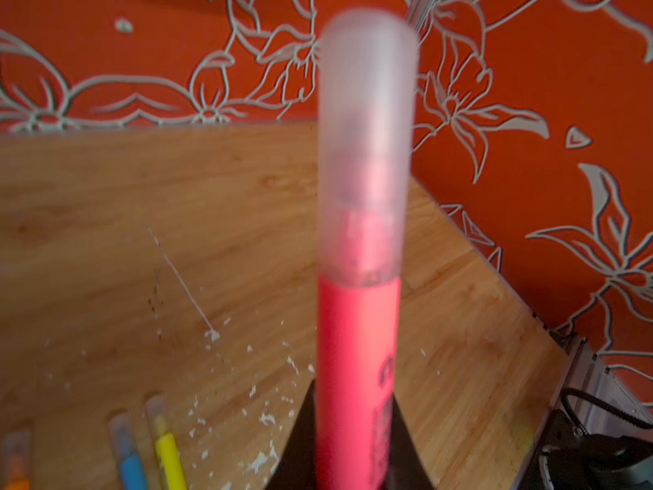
real distance the point at (x=521, y=18) to the point at (x=143, y=288):
0.759 m
camera distance difference the point at (x=586, y=98) vs the point at (x=214, y=276):
0.068 m
relative depth the point at (x=434, y=254) wrt the point at (x=143, y=288):
0.205 m
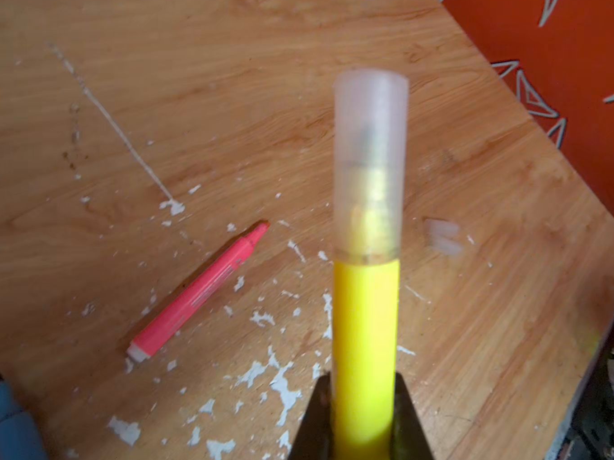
real distance the point at (x=155, y=130) to the point at (x=167, y=98):
0.035 m
camera distance difference the point at (x=227, y=7) vs the point at (x=167, y=98):
0.064 m
relative depth the point at (x=155, y=130) wrt the point at (x=32, y=271):
0.056 m
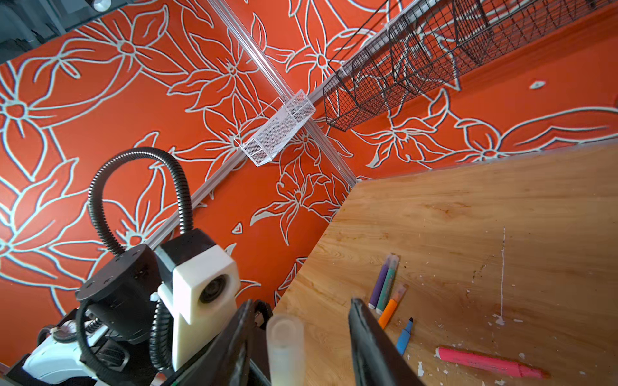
real distance the point at (x=498, y=25) to the point at (x=162, y=358):
0.636 m
camera distance difference the point at (x=460, y=178) vs the point at (x=552, y=344):
0.295 m
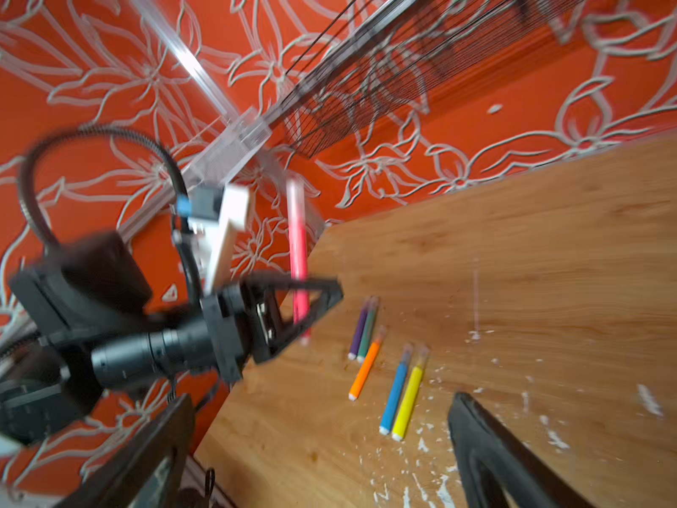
real distance the point at (x=12, y=32) to the point at (x=459, y=226):
0.992 m
camera distance difference the point at (x=92, y=221) vs the point at (x=63, y=278):
0.406 m
